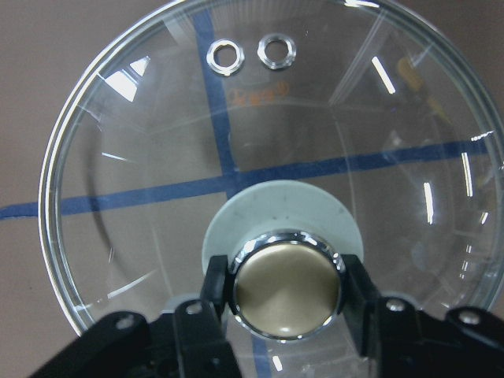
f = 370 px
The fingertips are 8.2 centimetres off the tabletop.
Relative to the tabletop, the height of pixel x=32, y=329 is 0.0 centimetres.
